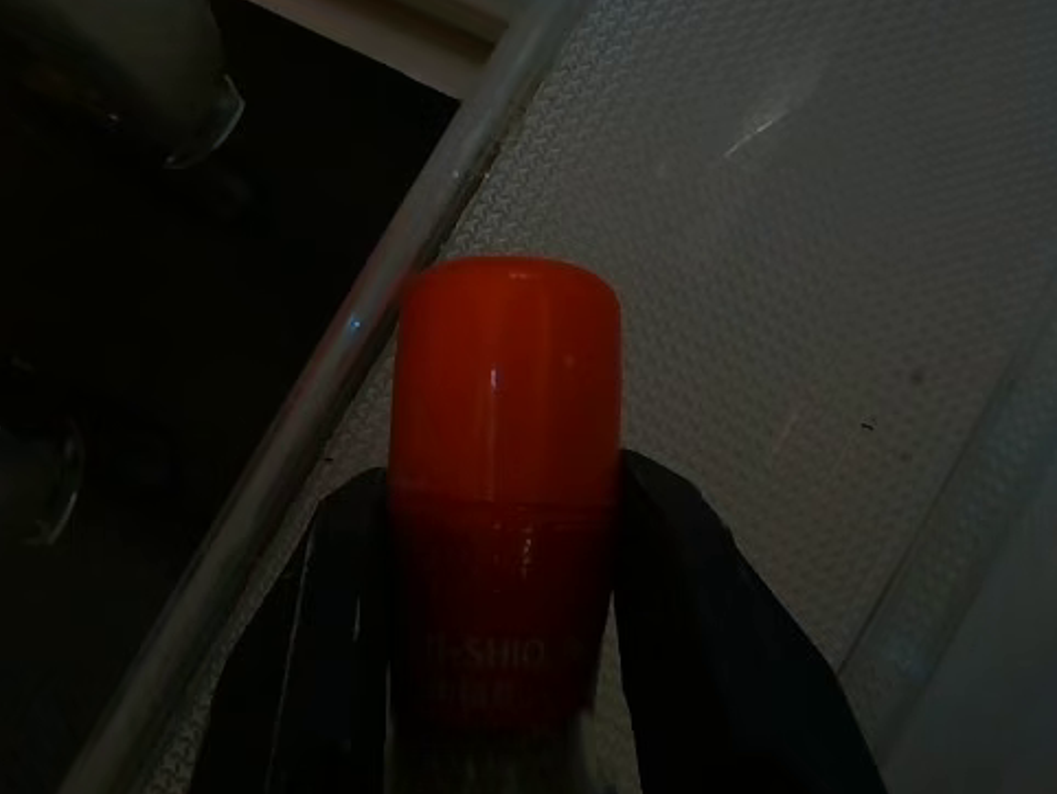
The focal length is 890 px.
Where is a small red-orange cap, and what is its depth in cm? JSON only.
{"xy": [505, 387], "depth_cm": 9.0}
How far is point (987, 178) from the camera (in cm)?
14.6
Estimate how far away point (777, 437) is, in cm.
13.4
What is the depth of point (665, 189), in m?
0.139
